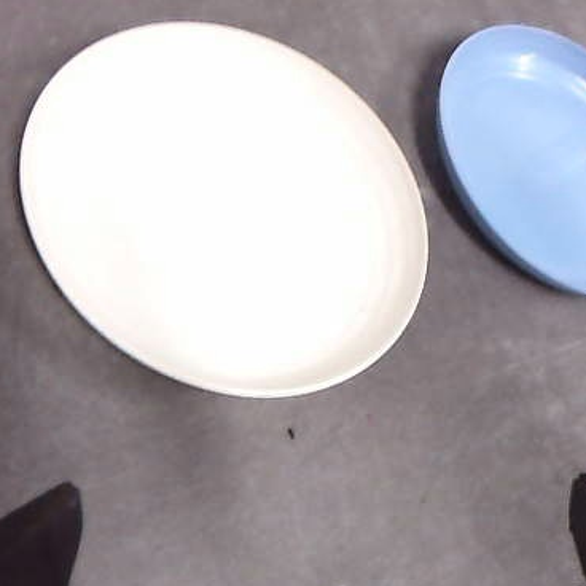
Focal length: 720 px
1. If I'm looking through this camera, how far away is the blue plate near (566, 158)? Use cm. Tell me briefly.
50 cm from the camera.
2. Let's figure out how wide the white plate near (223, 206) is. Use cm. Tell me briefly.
About 20 cm, judging by the image.
